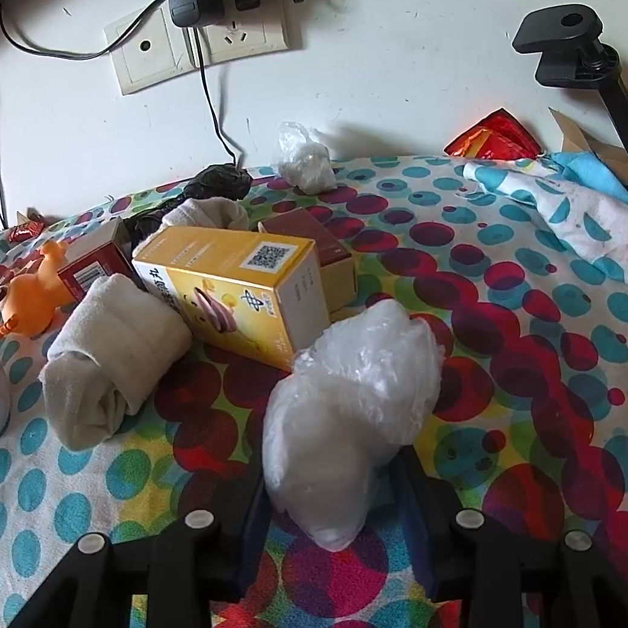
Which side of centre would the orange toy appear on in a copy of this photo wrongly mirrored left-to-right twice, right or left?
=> left
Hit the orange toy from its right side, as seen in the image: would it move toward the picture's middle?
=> no
